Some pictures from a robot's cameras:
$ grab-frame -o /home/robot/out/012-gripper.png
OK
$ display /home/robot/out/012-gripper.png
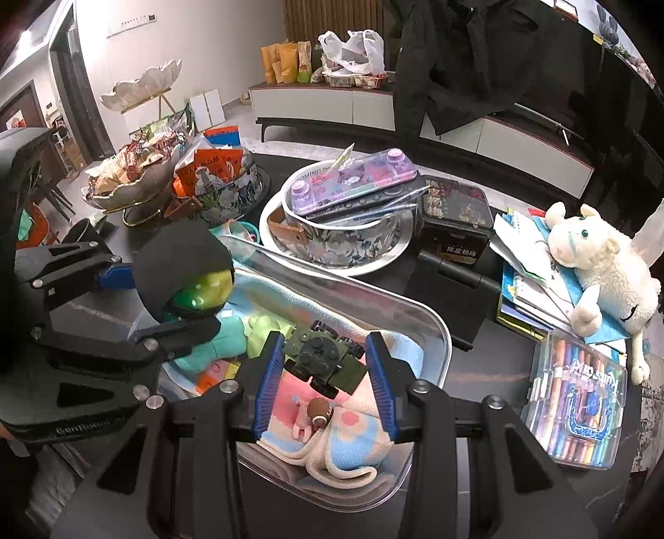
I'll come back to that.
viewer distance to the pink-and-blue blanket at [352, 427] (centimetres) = 15.7
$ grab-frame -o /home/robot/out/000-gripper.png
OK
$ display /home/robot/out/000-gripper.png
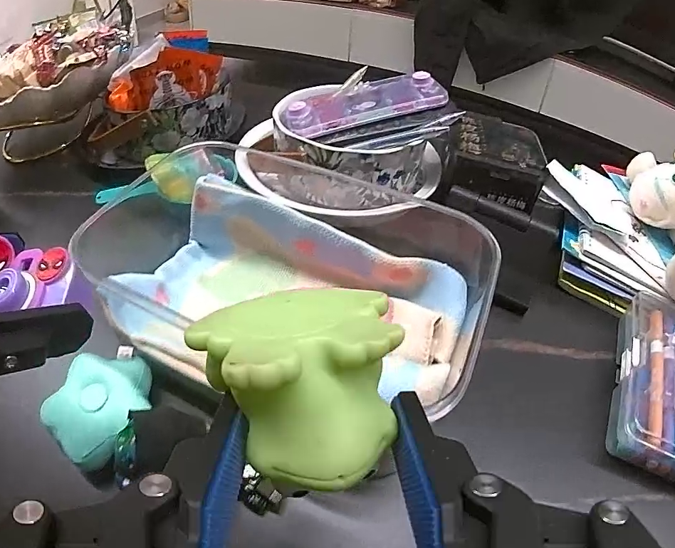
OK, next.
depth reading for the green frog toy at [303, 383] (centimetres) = 10.3
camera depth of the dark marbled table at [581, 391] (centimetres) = 27.7
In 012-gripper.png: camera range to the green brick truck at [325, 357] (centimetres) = 11.2
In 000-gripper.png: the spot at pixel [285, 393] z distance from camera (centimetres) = 10.3
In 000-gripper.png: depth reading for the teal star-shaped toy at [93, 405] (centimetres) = 22.1
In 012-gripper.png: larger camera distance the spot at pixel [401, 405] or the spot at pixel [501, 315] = spot at pixel [501, 315]
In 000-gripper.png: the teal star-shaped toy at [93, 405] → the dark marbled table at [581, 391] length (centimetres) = 33.1
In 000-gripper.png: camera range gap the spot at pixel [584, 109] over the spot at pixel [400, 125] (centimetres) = 68.9
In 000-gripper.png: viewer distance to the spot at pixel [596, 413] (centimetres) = 26.4
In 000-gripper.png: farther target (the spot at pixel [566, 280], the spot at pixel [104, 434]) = spot at pixel [566, 280]
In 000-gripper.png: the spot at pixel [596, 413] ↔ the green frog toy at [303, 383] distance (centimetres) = 26.5
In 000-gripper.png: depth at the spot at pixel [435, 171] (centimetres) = 39.5
